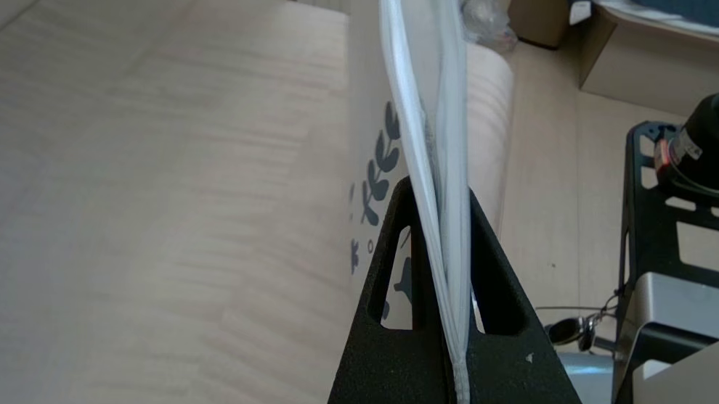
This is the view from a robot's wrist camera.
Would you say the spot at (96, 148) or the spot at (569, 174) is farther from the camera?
the spot at (569, 174)
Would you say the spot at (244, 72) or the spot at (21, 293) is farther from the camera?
the spot at (244, 72)
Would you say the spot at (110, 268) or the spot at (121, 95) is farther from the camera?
the spot at (121, 95)
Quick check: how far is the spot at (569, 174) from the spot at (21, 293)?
roughly 128.1 centimeters
